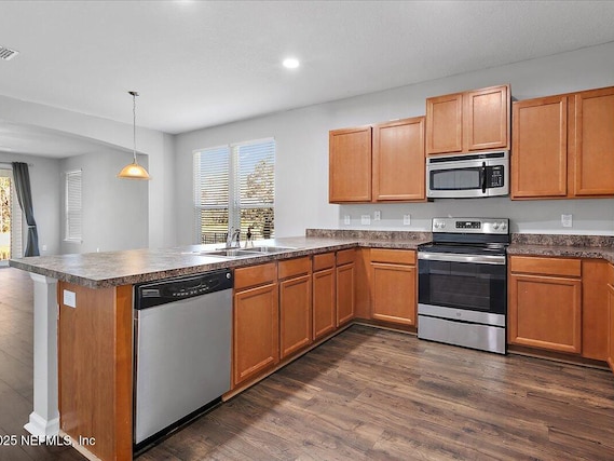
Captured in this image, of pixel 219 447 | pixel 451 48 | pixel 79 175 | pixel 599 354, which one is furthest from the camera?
pixel 79 175

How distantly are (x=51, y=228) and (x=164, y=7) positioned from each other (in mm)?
8729

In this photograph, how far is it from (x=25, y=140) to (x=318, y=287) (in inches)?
286

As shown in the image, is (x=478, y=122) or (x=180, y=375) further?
(x=478, y=122)

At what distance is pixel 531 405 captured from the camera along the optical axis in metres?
2.21

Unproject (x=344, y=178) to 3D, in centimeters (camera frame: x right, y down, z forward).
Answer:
(45, -61, 420)

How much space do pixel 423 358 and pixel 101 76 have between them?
437cm

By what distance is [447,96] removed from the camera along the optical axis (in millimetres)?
3449

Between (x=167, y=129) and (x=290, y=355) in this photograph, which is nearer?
(x=290, y=355)

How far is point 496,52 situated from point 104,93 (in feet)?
14.7

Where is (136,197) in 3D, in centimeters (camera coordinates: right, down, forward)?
(-317, -62, 679)

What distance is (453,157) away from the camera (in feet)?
11.3

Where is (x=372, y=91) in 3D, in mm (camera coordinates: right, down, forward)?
(799, -1679, 4275)

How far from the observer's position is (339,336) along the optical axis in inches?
142

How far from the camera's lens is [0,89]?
4424mm

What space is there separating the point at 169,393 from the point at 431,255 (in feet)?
7.99

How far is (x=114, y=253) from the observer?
2.65 m

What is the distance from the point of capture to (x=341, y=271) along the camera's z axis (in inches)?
141

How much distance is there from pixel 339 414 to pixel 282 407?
0.36 metres

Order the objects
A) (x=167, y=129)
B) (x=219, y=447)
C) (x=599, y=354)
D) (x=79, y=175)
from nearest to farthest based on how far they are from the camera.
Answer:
1. (x=219, y=447)
2. (x=599, y=354)
3. (x=167, y=129)
4. (x=79, y=175)

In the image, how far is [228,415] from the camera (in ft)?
7.14

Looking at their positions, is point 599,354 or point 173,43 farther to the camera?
point 173,43

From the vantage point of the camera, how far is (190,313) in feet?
6.60
